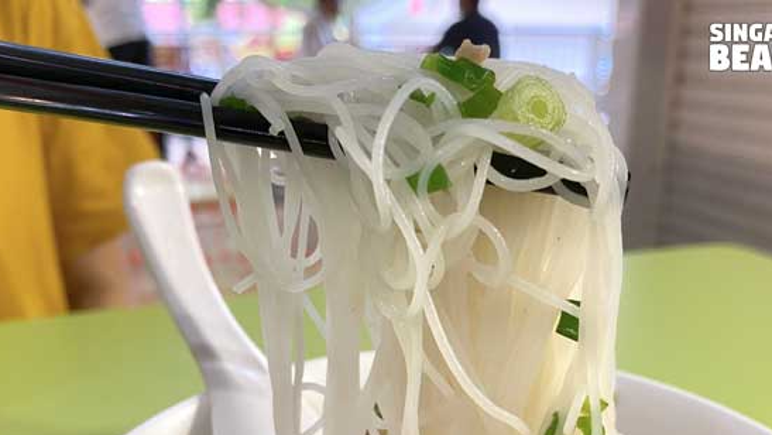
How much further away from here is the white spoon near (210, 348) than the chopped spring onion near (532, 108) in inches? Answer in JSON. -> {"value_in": 3.3}
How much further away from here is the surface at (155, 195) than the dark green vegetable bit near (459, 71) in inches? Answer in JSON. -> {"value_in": 3.8}
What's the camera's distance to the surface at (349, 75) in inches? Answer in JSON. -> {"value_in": 7.3}
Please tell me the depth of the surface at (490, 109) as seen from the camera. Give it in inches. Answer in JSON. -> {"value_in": 7.1}
